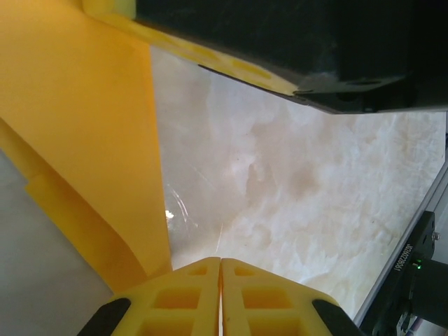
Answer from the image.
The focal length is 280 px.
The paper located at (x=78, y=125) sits 6.4 cm from the gripper's fingertips.
